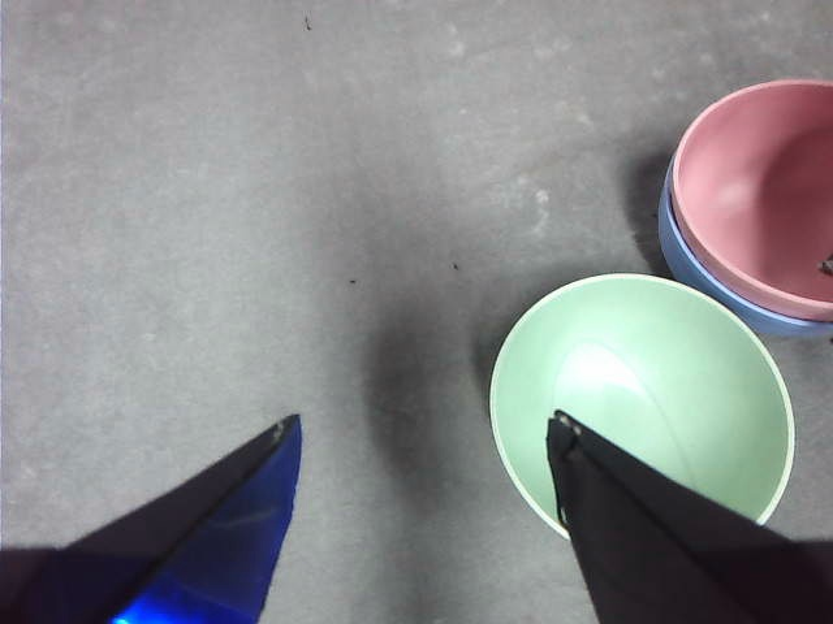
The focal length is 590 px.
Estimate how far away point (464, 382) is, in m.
0.391
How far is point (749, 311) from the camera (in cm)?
32.3
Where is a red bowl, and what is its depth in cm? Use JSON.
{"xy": [762, 195], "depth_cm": 40.7}
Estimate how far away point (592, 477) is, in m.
0.105
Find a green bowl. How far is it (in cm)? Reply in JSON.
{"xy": [644, 403], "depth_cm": 36.4}
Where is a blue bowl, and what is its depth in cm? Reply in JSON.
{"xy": [690, 267], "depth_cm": 34.3}
